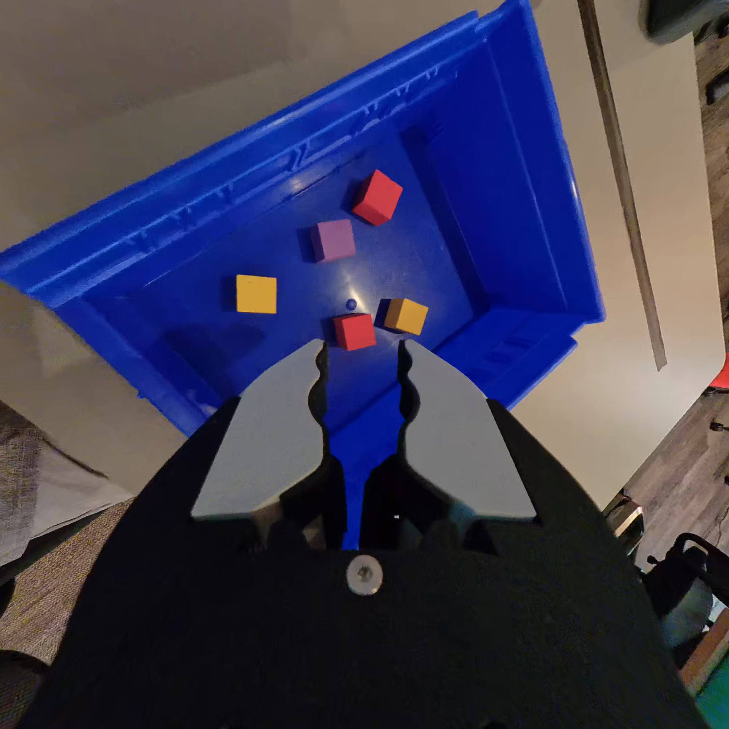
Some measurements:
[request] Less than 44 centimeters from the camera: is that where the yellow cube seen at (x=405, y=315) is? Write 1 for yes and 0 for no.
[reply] 1
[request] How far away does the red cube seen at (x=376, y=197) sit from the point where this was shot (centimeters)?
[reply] 22.8 centimeters
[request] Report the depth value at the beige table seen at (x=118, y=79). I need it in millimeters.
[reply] 182 millimeters
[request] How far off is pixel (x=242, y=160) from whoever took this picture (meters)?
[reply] 0.138 meters
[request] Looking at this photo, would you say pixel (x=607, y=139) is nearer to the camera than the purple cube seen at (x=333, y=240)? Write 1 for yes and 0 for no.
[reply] 0
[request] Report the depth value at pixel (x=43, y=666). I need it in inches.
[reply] 9.9 inches
